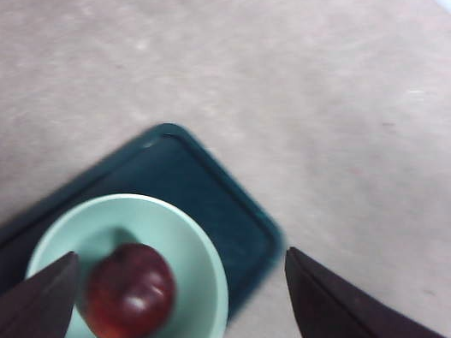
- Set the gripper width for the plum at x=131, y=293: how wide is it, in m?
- Probably around 0.064 m.
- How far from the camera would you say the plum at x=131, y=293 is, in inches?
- Roughly 9.9 in from the viewpoint.
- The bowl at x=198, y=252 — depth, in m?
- Maybe 0.276 m.
